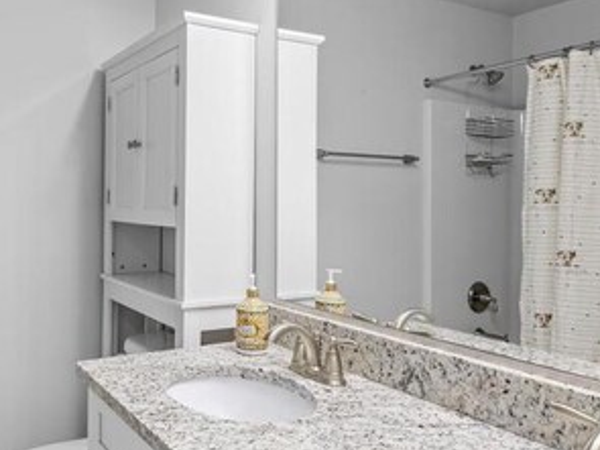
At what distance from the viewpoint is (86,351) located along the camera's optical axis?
6.85ft

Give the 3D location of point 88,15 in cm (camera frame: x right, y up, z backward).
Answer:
(-83, 82, -207)

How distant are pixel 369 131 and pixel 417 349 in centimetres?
50

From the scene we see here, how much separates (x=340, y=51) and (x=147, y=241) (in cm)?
114

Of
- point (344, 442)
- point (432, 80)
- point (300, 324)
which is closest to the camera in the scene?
point (344, 442)

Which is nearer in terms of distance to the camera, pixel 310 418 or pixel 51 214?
pixel 310 418

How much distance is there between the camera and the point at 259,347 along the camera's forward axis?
151 centimetres

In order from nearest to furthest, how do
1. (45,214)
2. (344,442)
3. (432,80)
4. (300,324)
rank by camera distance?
(344,442) → (432,80) → (300,324) → (45,214)

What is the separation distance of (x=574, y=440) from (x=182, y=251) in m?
1.01

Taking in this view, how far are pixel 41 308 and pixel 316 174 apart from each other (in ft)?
3.89

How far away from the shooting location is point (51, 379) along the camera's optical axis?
2.01 meters

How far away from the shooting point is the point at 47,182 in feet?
6.52

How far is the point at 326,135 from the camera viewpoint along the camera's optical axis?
1496 millimetres

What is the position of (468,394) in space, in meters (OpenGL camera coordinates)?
(0.29, -0.31, -1.15)

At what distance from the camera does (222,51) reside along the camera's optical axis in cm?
168

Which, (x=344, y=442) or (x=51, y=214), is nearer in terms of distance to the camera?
(x=344, y=442)

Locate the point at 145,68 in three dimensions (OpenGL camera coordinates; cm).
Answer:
(-52, 52, -181)

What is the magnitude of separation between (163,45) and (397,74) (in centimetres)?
76

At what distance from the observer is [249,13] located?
175cm

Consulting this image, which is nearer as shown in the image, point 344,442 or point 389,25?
point 344,442

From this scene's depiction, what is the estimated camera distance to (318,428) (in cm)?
101

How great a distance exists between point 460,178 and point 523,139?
0.15m

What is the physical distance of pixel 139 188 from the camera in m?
1.84
